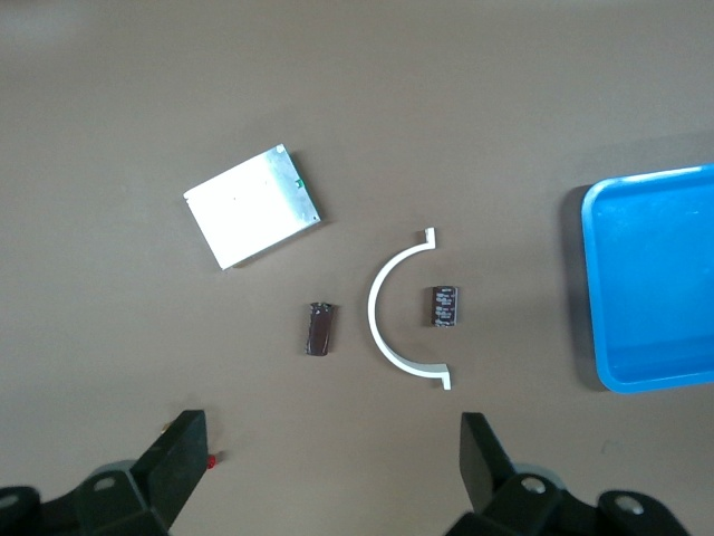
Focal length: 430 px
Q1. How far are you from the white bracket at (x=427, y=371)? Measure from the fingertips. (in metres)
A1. Roughly 0.39 metres.

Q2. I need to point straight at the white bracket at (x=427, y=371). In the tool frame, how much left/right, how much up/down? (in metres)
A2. 0.09 metres right and 0.09 metres down.

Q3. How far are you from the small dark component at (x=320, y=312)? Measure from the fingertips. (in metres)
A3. Roughly 0.36 metres.

